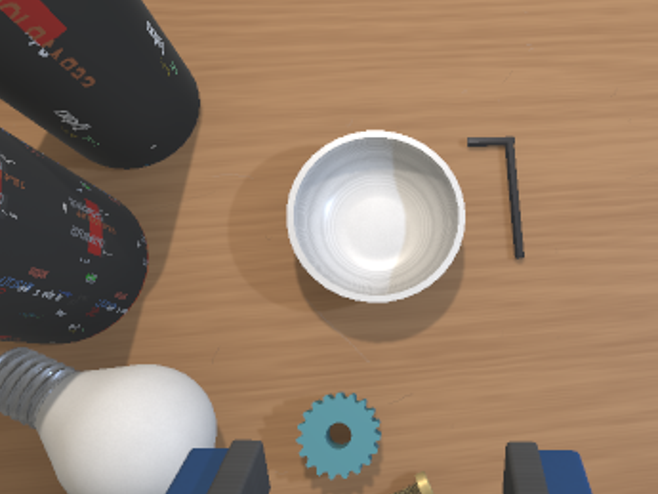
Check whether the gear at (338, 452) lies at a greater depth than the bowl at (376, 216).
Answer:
No
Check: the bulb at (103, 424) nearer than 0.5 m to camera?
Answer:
Yes
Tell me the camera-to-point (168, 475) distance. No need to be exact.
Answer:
Roughly 0.21 m
